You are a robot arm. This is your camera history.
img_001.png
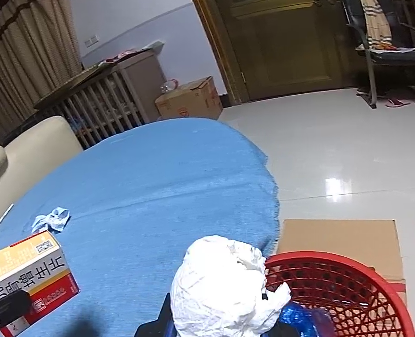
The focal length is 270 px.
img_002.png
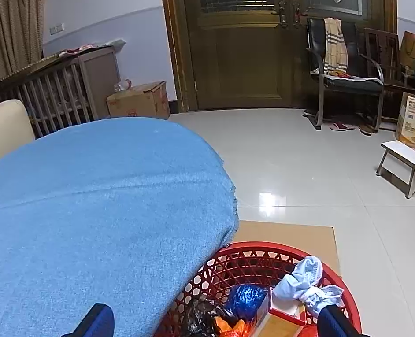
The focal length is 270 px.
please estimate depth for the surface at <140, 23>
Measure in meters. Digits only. 2.37
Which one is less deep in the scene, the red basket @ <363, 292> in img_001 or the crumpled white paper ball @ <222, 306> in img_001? crumpled white paper ball
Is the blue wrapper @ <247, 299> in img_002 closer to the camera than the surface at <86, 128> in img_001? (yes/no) yes
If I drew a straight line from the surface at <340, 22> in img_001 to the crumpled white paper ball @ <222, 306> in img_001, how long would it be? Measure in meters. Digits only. 2.72
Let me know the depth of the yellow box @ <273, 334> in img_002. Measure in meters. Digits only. 0.26
